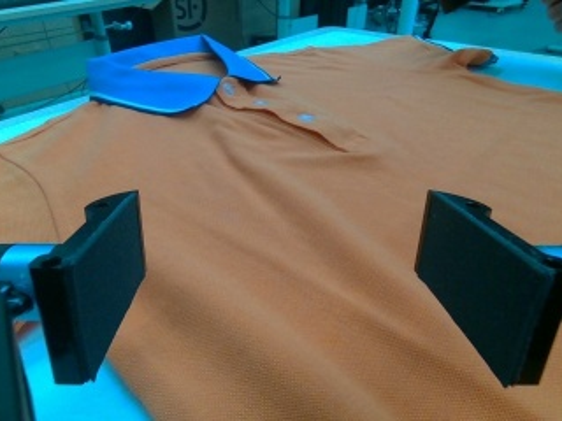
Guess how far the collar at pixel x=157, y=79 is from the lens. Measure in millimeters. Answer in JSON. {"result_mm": 335}
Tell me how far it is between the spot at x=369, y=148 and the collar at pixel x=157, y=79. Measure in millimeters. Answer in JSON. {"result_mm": 198}
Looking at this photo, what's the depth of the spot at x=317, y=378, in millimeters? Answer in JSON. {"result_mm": 138}
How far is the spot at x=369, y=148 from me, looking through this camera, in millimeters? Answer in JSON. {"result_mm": 276}
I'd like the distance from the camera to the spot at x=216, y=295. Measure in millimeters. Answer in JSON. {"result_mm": 167}
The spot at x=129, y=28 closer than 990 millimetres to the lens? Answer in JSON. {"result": false}
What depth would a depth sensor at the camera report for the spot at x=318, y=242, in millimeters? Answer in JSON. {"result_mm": 197}
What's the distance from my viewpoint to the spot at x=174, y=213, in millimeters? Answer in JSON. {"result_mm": 215}
